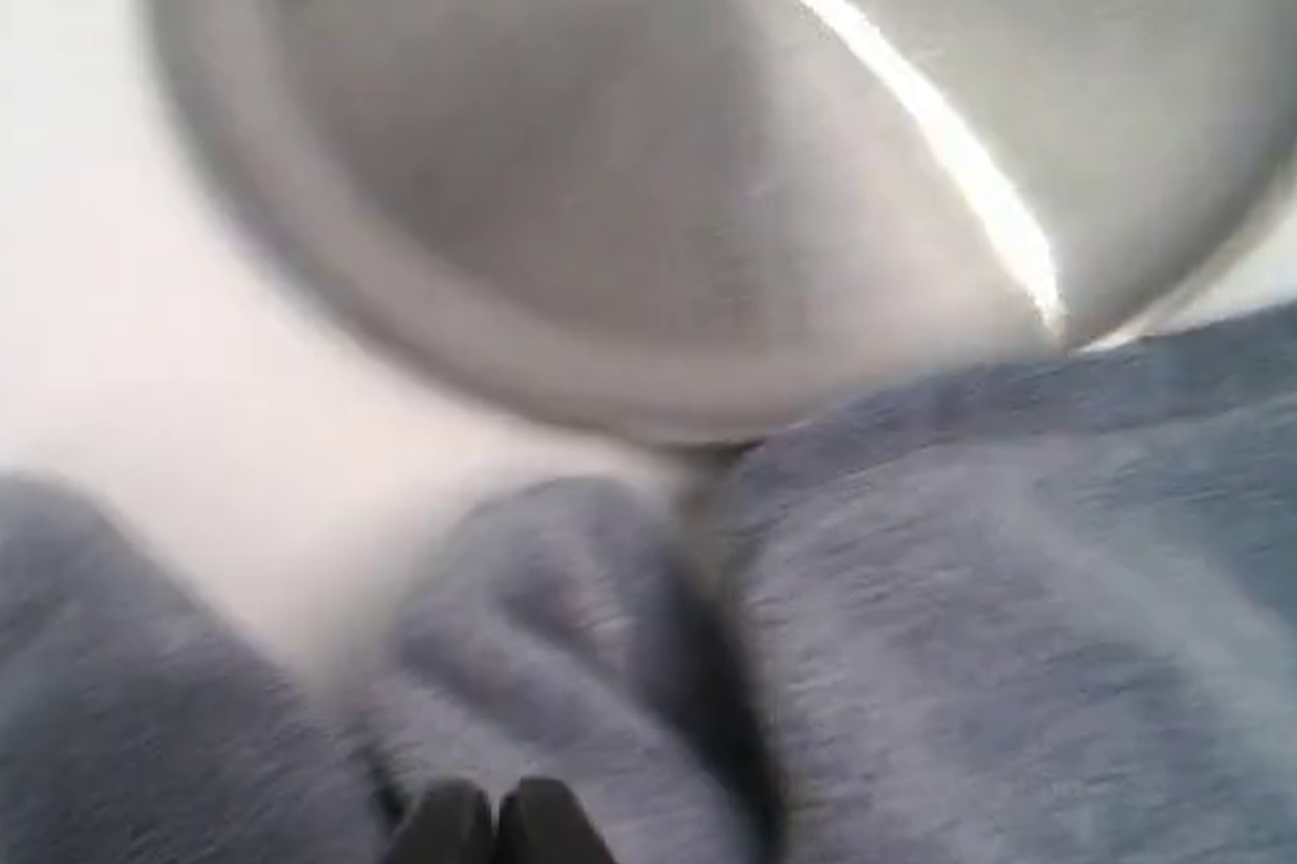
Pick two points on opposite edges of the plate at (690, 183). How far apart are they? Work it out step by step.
Physical span ≈ 20.6 cm
Edge pixels: (239, 223), (1258, 223)
Span in the image = 1258 - 239 = 1019 px
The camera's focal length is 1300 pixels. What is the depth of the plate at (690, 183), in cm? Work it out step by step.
Distance = focal length * physical span / span in the image = 1300 * 20.6 / 1019 = 26.3 cm
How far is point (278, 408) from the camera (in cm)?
28.0
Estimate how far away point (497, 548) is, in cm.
22.9
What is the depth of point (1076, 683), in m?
0.190
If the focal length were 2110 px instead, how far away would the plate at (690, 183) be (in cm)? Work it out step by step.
Distance = focal length * physical span / span in the image = 2110 * 20.6 / 1019 = 42.7 cm
